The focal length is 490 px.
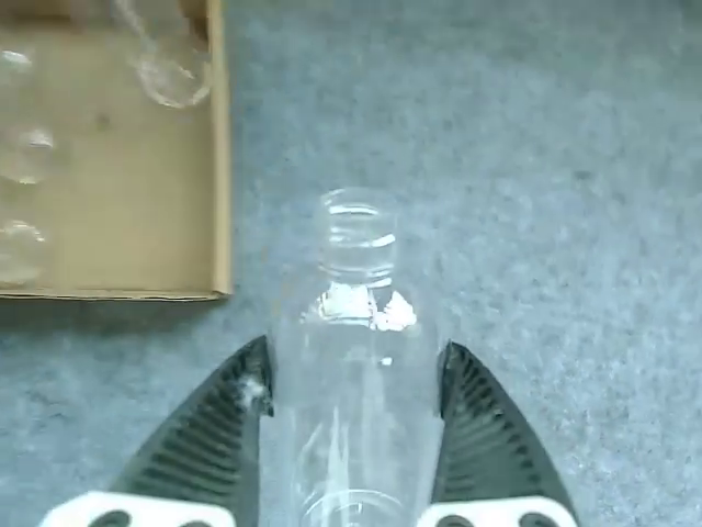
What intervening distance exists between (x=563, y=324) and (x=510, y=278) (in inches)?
1.63

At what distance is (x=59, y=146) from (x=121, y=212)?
0.047 m

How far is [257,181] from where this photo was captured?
275 millimetres

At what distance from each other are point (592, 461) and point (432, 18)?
275 mm

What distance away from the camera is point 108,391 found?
26.0cm

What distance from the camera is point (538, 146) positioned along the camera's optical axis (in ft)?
0.971

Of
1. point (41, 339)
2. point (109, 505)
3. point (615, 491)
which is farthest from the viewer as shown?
point (615, 491)

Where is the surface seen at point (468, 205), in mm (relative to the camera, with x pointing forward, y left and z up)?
(289, -62, 34)

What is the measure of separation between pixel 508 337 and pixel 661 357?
3.77 inches

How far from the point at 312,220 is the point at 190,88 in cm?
9.8

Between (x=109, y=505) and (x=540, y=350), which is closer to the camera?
(x=109, y=505)

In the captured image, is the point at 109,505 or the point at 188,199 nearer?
the point at 109,505

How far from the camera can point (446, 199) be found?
0.288 meters

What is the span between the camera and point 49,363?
258mm

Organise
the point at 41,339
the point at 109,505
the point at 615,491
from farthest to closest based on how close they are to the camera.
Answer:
the point at 615,491 → the point at 41,339 → the point at 109,505

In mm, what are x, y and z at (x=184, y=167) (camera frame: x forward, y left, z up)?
(270, 97, 53)

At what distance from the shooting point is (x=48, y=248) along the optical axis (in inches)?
10.24

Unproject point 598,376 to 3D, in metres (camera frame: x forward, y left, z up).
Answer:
(0.291, -0.138, -0.066)

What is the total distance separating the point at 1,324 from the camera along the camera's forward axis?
256 millimetres

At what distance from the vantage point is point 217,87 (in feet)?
0.767

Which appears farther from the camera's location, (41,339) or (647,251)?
(647,251)

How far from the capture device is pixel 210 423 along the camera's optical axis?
0.095 m

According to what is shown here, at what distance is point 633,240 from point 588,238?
1.13 inches
